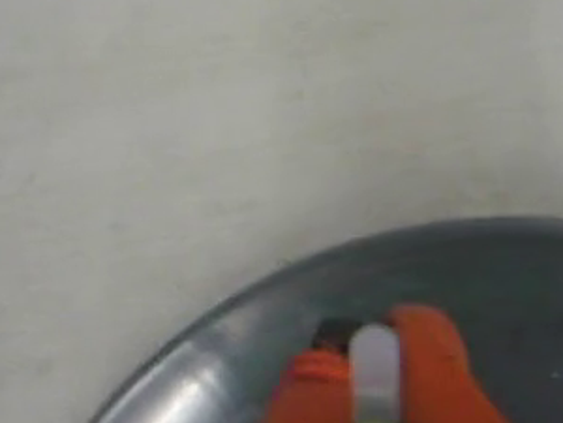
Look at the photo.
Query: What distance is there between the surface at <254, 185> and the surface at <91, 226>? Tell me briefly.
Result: 2.2 inches or so.
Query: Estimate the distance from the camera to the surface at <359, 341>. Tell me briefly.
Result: Depth: 4.3 inches.
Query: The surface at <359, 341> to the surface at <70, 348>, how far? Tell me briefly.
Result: About 7.5 inches apart.
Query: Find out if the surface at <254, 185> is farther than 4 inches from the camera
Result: Yes
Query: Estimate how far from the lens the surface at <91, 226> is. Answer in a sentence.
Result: The depth is 11.6 inches.
